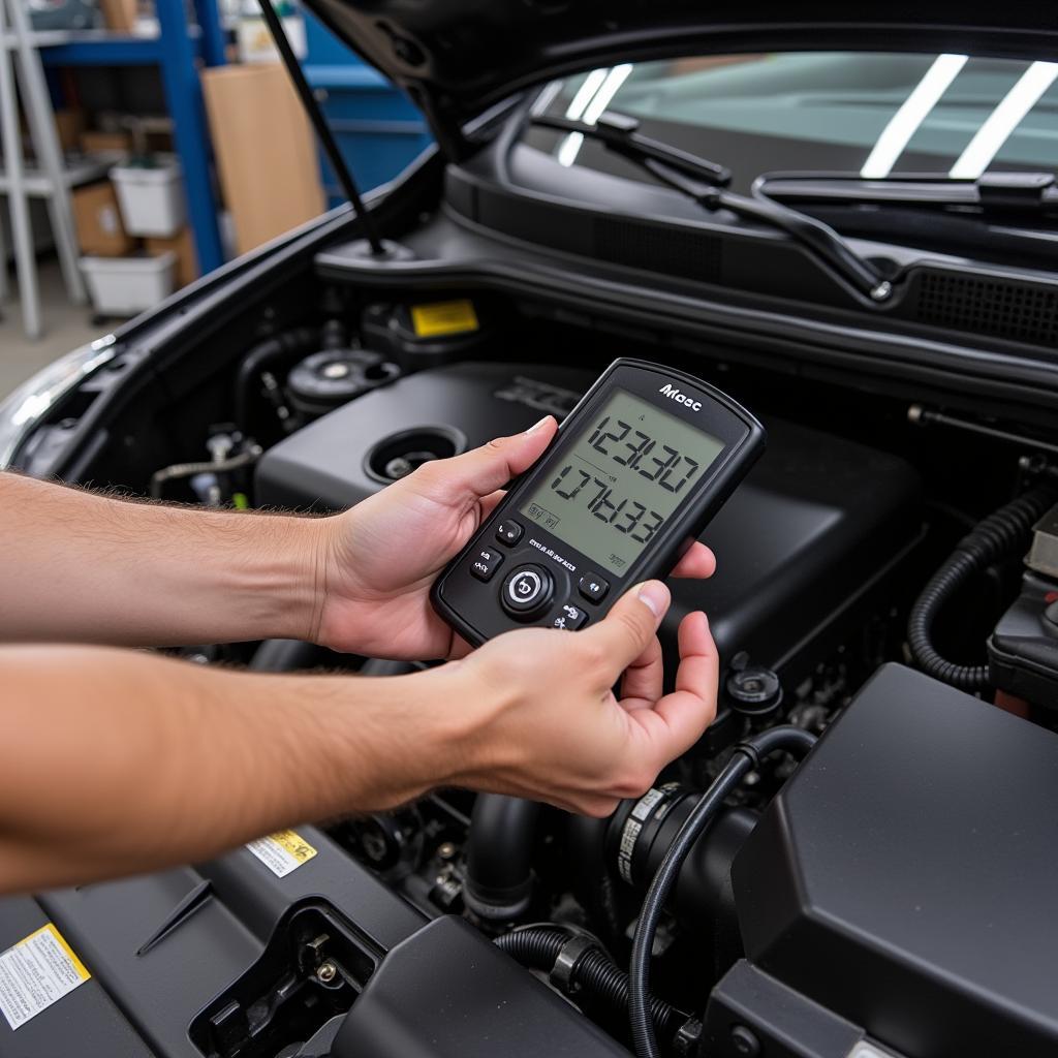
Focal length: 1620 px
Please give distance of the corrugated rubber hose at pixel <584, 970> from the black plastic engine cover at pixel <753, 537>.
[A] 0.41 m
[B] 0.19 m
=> A
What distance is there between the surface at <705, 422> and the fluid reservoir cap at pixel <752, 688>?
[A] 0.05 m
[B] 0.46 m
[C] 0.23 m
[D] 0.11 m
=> C
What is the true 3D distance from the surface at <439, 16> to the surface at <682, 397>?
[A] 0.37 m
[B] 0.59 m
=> B
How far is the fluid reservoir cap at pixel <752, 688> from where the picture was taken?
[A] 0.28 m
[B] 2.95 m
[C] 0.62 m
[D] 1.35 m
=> D
